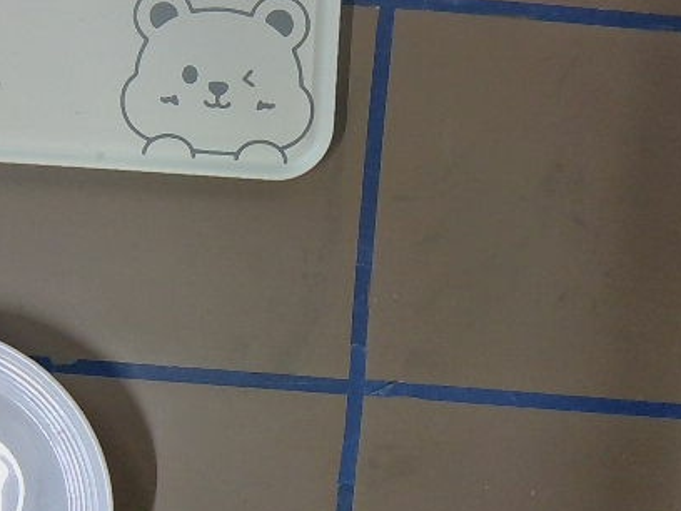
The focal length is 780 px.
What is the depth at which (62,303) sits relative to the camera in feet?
1.58

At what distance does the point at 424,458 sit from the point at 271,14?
0.29 m

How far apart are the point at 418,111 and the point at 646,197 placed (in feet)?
0.50

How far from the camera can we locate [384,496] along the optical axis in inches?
19.41

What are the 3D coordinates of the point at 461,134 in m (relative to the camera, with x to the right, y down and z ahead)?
(0.075, -0.075, 0.479)

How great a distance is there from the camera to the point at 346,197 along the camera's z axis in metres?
0.48

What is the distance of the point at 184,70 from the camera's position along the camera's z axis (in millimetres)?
473

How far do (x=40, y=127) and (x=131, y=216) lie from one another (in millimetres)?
75

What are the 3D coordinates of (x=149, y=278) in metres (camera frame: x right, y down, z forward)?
(-0.119, 0.014, 0.483)

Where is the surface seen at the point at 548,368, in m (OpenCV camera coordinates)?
(0.131, 0.071, 0.489)

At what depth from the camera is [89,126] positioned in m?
0.47

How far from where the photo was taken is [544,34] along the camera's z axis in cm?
47.5

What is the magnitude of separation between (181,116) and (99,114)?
4.9 cm

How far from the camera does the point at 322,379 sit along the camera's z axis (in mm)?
488

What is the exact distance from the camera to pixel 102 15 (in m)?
0.47

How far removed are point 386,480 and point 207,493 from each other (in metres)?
0.11

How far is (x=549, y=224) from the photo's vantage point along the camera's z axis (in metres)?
0.48

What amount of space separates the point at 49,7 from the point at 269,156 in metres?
0.16
